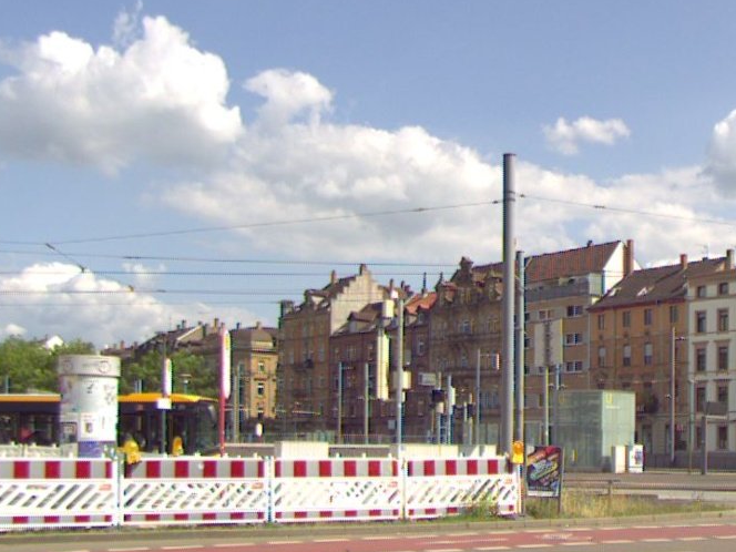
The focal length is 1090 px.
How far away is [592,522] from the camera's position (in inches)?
647

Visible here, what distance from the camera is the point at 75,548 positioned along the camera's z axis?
13.3 metres

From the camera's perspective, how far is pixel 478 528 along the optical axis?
15624 millimetres

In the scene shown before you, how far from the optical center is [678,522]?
54.5 feet

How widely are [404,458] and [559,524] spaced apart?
9.40 feet

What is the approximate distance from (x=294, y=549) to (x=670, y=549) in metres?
4.62

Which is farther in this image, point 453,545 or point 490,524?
point 490,524

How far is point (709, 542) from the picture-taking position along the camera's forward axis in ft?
44.8

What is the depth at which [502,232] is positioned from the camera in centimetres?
2282

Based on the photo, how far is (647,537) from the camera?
568 inches

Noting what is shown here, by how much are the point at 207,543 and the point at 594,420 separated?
44.0m

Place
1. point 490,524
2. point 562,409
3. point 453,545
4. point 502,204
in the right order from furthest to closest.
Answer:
point 562,409 → point 502,204 → point 490,524 → point 453,545

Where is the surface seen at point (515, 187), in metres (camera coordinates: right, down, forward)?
(3.15, -1.76, 22.98)

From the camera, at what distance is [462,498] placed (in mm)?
18000

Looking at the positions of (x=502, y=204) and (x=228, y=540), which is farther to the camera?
(x=502, y=204)

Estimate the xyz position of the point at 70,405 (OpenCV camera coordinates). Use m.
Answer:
(-5.48, 2.39, 21.66)

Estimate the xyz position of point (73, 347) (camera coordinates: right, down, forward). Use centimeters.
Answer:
(-541, 136, 2173)

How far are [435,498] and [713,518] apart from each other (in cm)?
465

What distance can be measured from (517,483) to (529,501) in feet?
1.33

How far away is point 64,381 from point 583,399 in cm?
3846

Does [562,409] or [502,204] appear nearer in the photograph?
[502,204]

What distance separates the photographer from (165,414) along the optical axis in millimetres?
39814

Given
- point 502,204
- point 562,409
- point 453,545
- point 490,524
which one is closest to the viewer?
point 453,545
